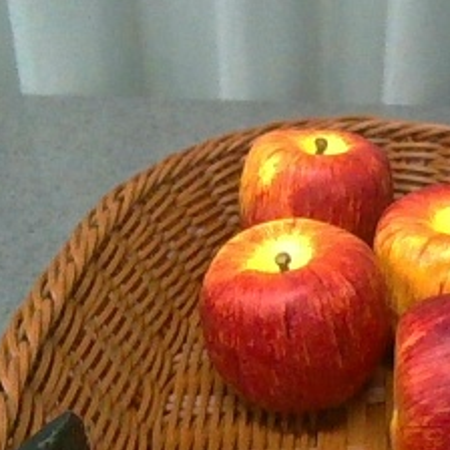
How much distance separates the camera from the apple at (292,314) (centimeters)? 27.4
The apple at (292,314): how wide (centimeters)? 6.6
